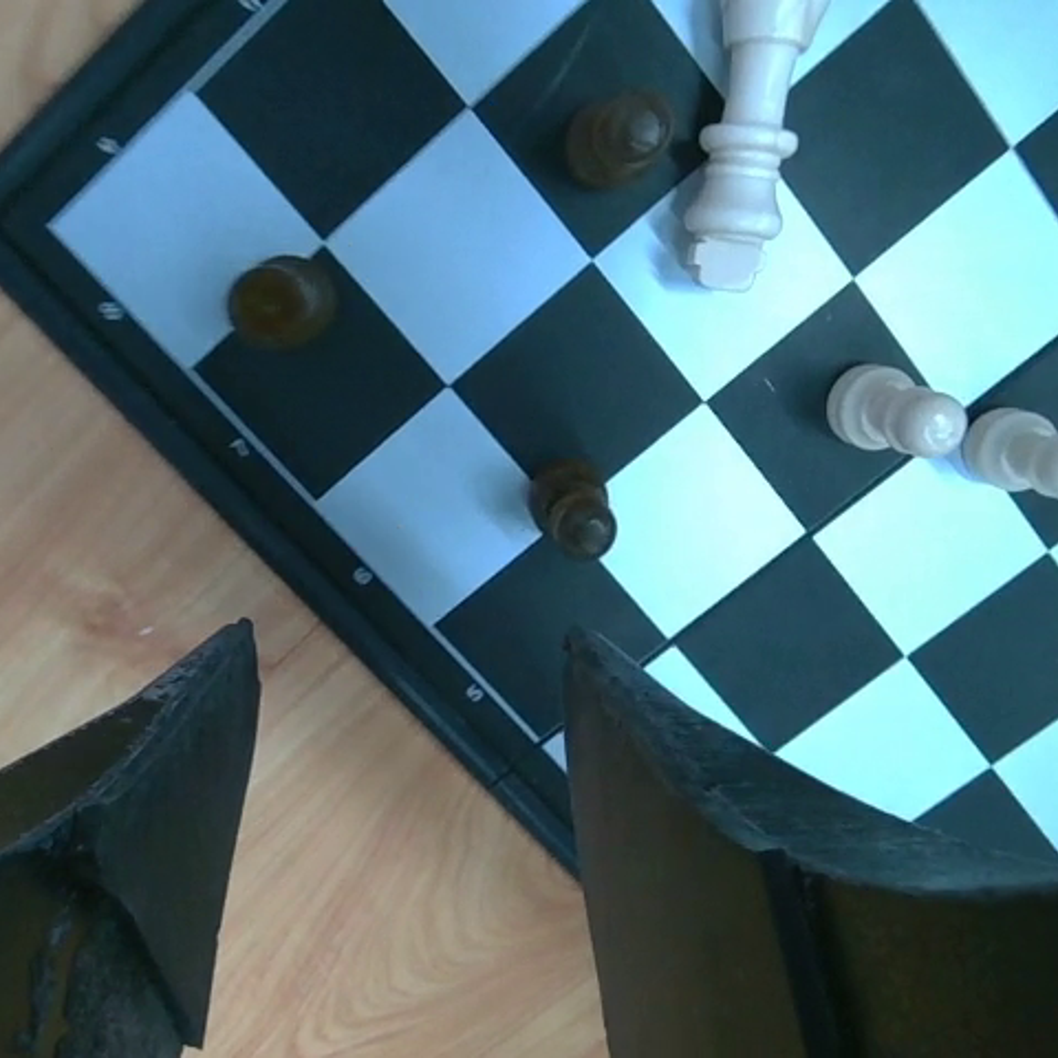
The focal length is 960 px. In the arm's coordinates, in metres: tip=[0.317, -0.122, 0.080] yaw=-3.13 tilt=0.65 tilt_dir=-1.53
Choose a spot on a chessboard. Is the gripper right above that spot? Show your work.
Chessboard: pixel (1041, 666)
Where the gripper would land: (414, 568)
Offset right in the image ≈ 0.136 m
Offset up in the image ≈ -0.020 m
Image right, in the arm's axes = (cos(yaw), sin(yaw)) = (cos(-3.13), sin(-3.13)) = (-1.000, -0.012)
Image up, in the arm's axes = (-sin(yaw), cos(yaw)) = (0.012, -1.000)
Move = offset right × image right + offset up × image up = 0.136 × (-1.000, -0.012) + (-0.020) × (0.012, -1.000) = (-0.136, 0.018) m
Target = tip + move = (0.317, -0.122) + (-0.136, 0.018) = (0.181, -0.104) m
Length of the move = √((-0.136)² + 0.018²) = 0.137 m
Lined up (within 0.02 m)? 0.137 ≥ 0.02, so no
